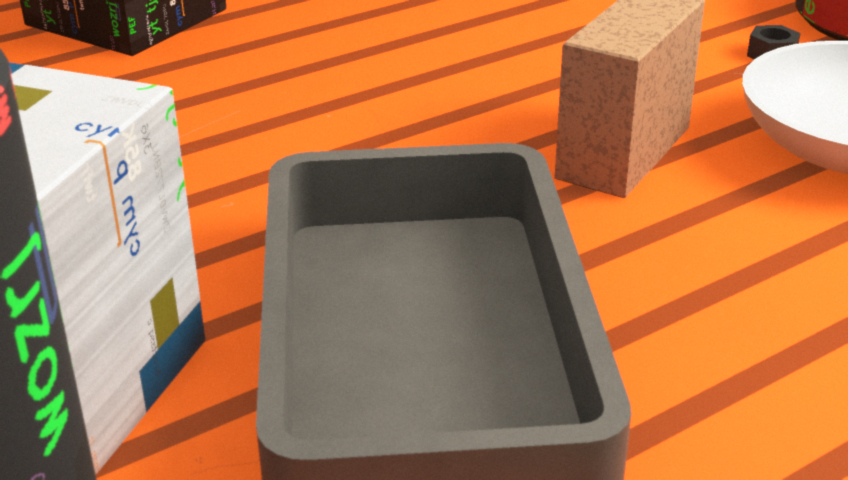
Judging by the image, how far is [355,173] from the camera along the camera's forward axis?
39.3cm

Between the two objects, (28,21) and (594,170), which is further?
(28,21)

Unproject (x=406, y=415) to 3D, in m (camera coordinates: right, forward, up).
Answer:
(-0.005, 0.322, -0.047)

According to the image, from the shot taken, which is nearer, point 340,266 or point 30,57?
point 340,266

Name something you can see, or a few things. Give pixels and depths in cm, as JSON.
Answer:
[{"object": "tray", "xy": [431, 323], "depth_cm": 35.6}]

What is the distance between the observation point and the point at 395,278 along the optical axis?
0.38 m

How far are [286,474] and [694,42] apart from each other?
0.802 ft

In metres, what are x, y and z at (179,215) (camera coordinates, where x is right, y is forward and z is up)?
(-0.066, 0.325, 0.007)

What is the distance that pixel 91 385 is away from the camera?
0.975 feet

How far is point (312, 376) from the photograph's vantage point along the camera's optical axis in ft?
1.10

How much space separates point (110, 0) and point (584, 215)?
235mm

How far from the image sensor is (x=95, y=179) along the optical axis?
0.928 ft

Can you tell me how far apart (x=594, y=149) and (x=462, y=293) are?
0.08 metres

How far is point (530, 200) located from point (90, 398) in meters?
0.15

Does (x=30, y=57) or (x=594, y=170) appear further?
(x=30, y=57)

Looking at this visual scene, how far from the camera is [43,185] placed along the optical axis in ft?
0.88

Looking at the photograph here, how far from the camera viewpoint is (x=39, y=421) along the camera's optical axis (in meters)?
0.22

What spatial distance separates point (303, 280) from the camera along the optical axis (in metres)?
0.38
